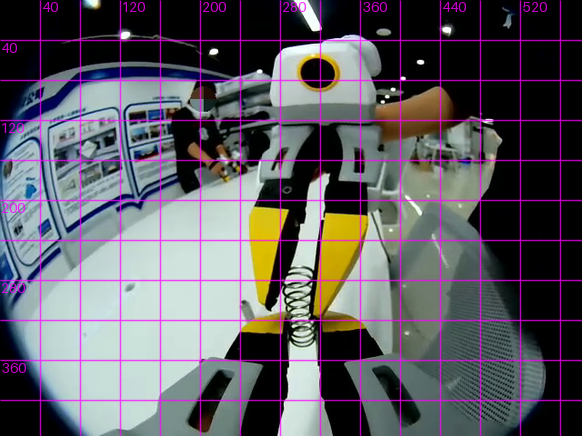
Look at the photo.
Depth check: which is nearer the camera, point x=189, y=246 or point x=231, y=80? Point x=189, y=246
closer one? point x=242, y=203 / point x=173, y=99 Point x=242, y=203
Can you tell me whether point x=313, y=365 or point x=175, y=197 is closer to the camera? Point x=313, y=365
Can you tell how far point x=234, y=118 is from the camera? About 2.22 m
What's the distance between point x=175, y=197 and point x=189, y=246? About 2.16 m
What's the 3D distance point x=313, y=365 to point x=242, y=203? About 0.73 m
